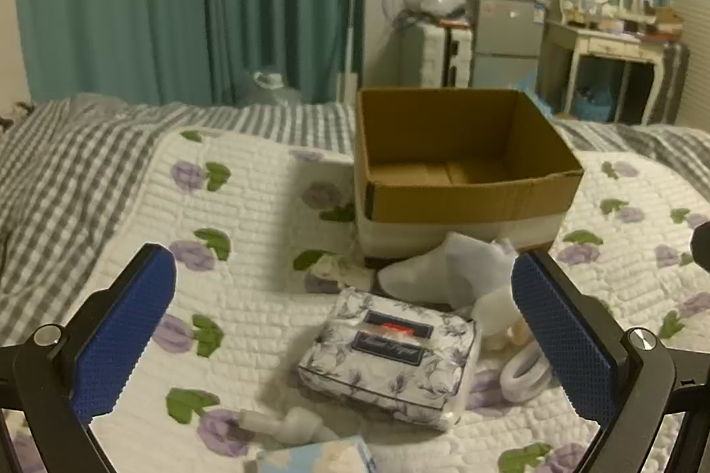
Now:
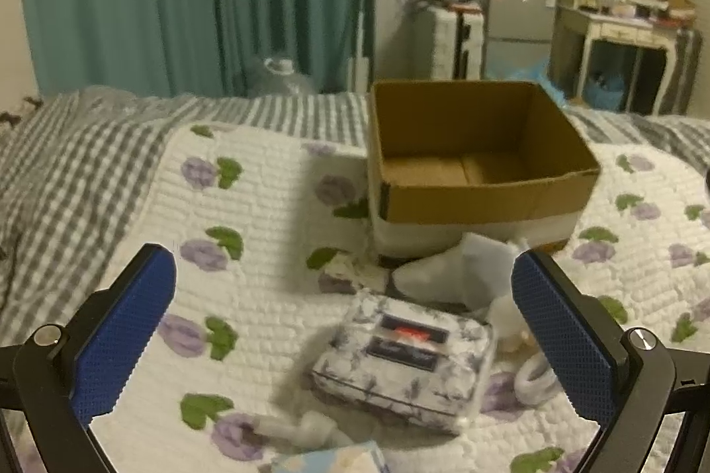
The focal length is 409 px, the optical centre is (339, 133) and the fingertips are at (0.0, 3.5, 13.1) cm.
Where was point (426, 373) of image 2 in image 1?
[411, 367]
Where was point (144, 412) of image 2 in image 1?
[131, 407]
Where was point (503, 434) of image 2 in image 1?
[490, 431]
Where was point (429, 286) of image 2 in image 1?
[414, 286]
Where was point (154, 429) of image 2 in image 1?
[141, 423]
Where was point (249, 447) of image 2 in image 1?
[235, 443]
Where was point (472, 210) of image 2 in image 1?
[456, 211]
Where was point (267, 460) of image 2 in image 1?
[252, 455]
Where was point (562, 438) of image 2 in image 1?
[550, 435]
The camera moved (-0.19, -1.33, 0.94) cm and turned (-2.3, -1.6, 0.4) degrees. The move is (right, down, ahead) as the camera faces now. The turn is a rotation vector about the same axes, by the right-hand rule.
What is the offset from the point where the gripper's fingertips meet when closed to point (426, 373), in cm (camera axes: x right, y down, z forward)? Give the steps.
Match in image 1: (411, 367)
Lens distortion: too large to triangulate
Depth ≈ 23.7 cm
Right of the camera ≈ 5.9 cm
Down from the camera ≈ 16.1 cm
From the fingertips = (right, down, depth) - fingertips = (5.9, 16.1, 23.7) - (0.0, 3.5, 13.1) = (5.9, 12.6, 10.6) cm
Would closing now pinch that exact spot? no
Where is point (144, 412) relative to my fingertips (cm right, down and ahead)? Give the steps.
Match in image 1: (131, 407)
Lens distortion: too large to triangulate
Depth ≈ 21.5 cm
Right of the camera ≈ -13.8 cm
Down from the camera ≈ 19.7 cm
From the fingertips = (right, down, depth) - fingertips = (-13.8, 19.7, 21.5) - (0.0, 3.5, 13.1) = (-13.8, 16.2, 8.4) cm
Would closing now pinch that exact spot? no
